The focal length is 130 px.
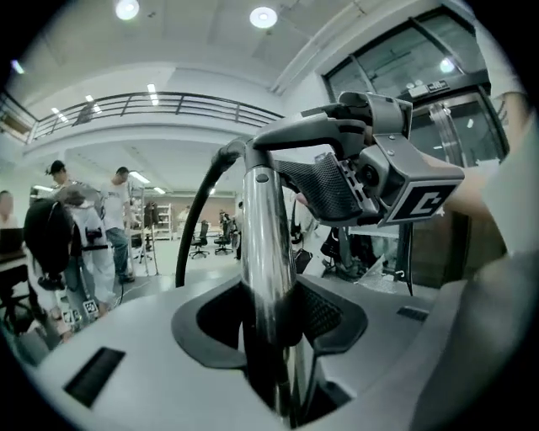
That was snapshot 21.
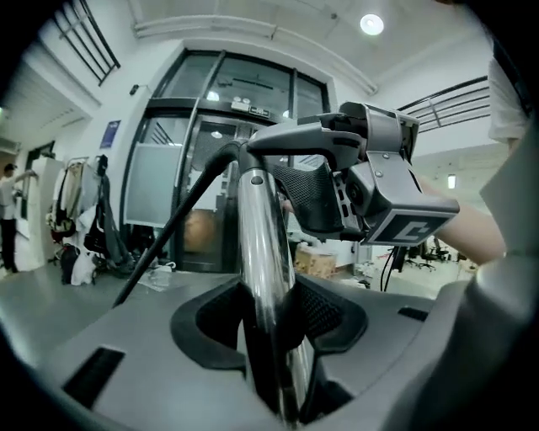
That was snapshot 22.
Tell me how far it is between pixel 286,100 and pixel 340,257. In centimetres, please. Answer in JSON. {"estimate_cm": 341}
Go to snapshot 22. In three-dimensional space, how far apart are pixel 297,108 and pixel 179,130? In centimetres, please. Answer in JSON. {"estimate_cm": 239}
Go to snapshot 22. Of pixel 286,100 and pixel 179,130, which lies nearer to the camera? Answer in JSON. {"estimate": "pixel 179,130"}
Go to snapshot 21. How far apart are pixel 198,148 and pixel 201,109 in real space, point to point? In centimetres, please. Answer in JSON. {"estimate_cm": 95}
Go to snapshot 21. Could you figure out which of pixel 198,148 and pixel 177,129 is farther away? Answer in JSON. {"estimate": "pixel 198,148"}
